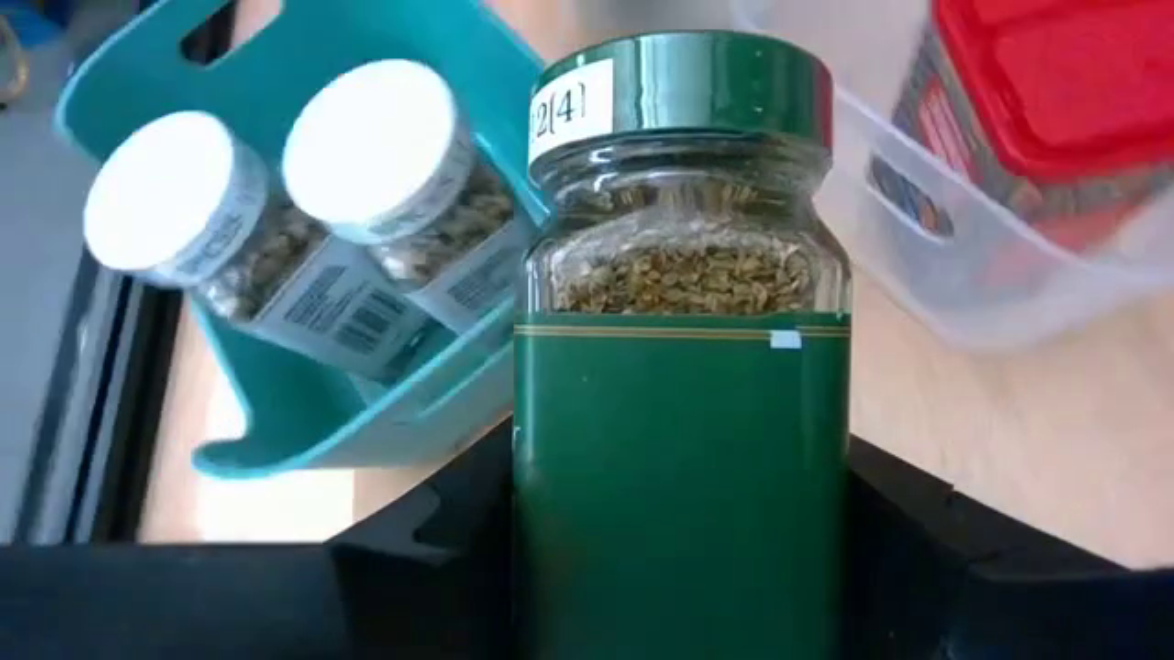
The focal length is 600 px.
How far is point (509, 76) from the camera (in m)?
0.204
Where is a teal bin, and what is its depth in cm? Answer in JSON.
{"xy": [276, 407], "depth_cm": 20.1}
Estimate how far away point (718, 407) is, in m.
0.068
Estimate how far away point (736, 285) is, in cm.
6.8
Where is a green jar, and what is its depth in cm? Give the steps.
Pixel: (683, 349)
Endpoints: (516, 345), (850, 345)
Size in the image = 850 − 516 = 334 px
Actual size ≈ 4.1 cm
Depth = focal length × actual size ÷ size in the image = 600 × 4.1 ÷ 334 = 7.4 cm
